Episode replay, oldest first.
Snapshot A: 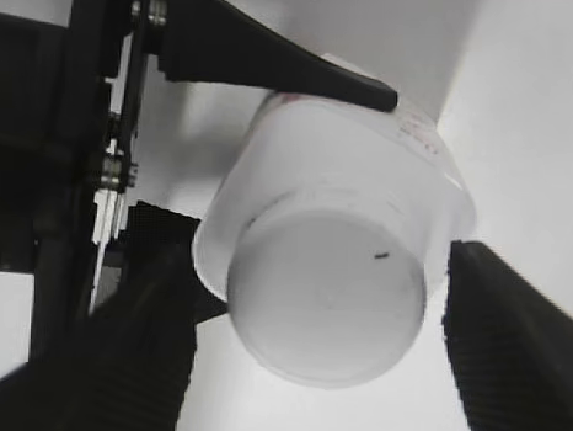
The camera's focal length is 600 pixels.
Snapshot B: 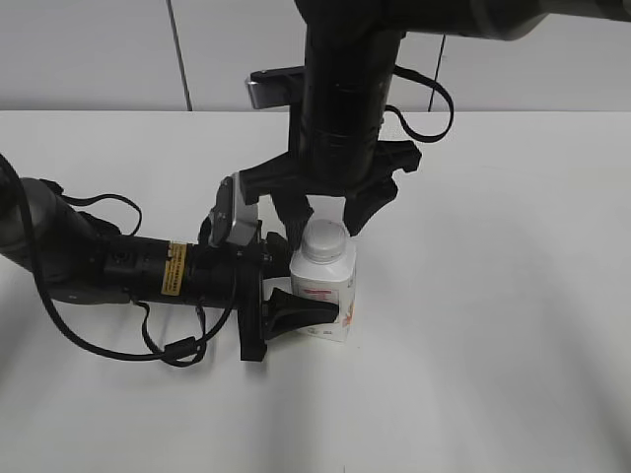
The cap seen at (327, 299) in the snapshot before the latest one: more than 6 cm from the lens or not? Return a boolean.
true

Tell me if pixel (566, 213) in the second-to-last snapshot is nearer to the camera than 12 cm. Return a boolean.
false

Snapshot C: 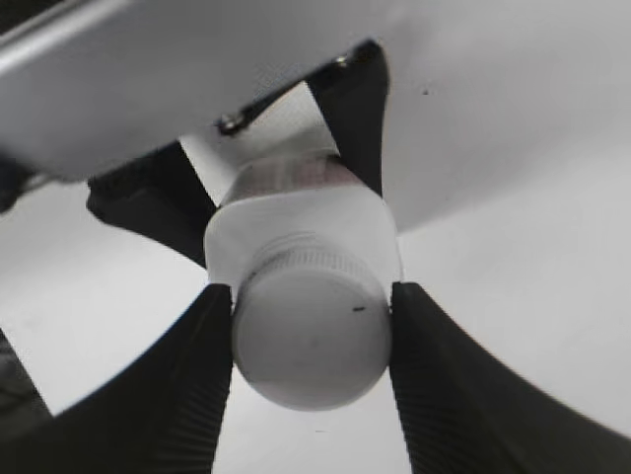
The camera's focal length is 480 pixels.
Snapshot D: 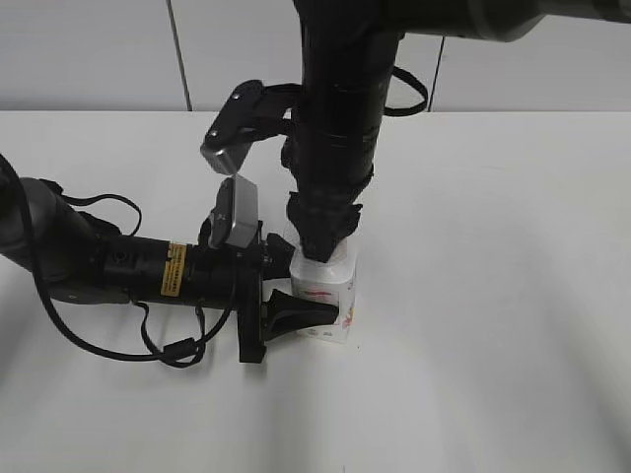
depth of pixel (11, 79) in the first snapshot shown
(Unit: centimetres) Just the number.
13.0

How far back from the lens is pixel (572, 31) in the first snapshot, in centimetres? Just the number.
20.3

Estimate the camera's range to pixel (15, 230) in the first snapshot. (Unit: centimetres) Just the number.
13.8

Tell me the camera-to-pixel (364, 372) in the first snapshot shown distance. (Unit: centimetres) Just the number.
11.7

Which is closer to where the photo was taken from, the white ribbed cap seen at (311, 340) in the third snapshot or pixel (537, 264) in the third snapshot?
white ribbed cap seen at (311, 340) in the third snapshot

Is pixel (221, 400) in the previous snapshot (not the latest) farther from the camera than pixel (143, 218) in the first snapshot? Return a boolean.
false

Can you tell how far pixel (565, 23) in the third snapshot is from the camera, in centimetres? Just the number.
20.2

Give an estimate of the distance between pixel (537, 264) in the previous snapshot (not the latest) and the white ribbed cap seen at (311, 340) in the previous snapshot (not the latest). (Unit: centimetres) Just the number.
16.7

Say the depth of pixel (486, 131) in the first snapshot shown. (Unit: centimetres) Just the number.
21.8

